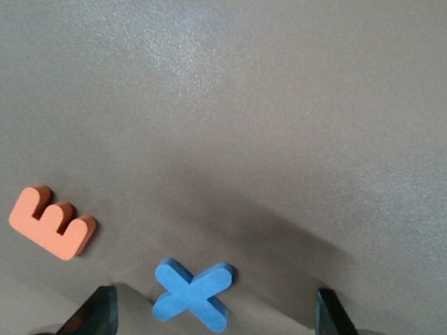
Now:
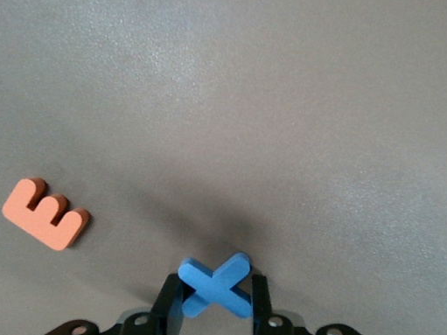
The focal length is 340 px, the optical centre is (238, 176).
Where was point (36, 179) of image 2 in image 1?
[40, 187]
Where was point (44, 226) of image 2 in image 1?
[50, 235]
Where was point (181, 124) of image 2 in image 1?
[185, 121]
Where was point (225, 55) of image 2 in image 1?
[228, 41]
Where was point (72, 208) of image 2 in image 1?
[78, 216]
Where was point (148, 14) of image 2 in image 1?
[143, 3]
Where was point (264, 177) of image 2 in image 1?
[279, 174]
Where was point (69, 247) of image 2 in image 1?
[77, 256]
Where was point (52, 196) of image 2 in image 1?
[56, 204]
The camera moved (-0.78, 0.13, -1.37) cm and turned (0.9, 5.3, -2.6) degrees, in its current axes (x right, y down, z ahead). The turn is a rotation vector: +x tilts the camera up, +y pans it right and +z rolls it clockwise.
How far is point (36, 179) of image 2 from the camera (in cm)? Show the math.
In image 1: (40, 187)
Lens distortion: small
Without the rotation = (40, 187) rotated by (-0.9, -5.3, 2.6) degrees = (-5, 183)
Shift in x = -5 - 36 = -41 px
Pixels from centre = -5 - 238 = -243 px
Depth = (focal length · move right - pixels from centre · move ahead) / shift = (340 · (-0.78) - (-243) · (-1.37)) / (-41) = (-265.2 - 332.91) / (-41) = -598.11 / (-41) = 14.6 cm
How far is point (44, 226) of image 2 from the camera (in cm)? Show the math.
In image 1: (50, 235)
Lens distortion: small
Without the rotation = (50, 235) rotated by (-0.9, -5.3, 2.6) degrees = (3, 234)
Shift in x = 3 - 44 = -41 px
Pixels from centre = 3 - 238 = -235 px
Depth = (focal length · move right - pixels from centre · move ahead) / shift = (340 · (-0.78) - (-235) · (-1.37)) / (-41) = (-265.2 - 321.95) / (-41) = -587.15 / (-41) = 14.3 cm
